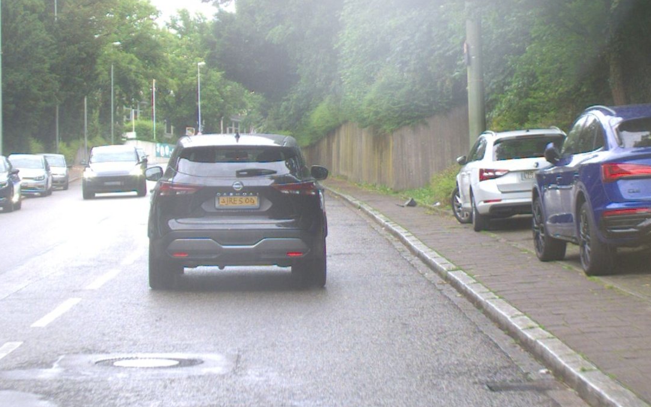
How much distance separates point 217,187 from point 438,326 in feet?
12.5

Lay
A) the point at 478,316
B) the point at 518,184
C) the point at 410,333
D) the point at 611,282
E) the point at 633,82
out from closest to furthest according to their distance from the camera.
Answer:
the point at 410,333
the point at 478,316
the point at 611,282
the point at 518,184
the point at 633,82

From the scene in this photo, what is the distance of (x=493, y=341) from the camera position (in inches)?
628

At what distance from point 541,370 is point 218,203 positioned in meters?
6.83

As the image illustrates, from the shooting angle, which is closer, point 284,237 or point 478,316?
point 478,316

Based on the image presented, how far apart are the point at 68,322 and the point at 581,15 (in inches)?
728

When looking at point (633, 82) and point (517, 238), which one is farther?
point (633, 82)

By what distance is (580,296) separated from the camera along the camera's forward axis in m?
18.6

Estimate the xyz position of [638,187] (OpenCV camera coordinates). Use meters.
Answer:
(2.94, -0.15, 19.29)

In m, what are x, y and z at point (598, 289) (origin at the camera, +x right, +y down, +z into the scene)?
(2.53, 0.79, 19.04)

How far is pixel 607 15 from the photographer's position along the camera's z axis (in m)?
34.8

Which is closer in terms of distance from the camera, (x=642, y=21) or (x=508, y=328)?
(x=508, y=328)

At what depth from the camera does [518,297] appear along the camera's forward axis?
1885 cm

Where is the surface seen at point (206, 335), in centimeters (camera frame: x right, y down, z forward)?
(-93, 103, 1613)

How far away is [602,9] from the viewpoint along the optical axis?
37.4m

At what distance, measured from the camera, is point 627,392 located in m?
11.5

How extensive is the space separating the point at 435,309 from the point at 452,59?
115ft

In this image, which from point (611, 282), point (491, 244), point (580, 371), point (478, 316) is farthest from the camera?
point (491, 244)

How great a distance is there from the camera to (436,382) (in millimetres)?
13121

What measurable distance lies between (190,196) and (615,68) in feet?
58.5

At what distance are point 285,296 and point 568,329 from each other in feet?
17.6

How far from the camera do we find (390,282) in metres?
22.3

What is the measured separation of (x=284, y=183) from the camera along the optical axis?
20091 mm
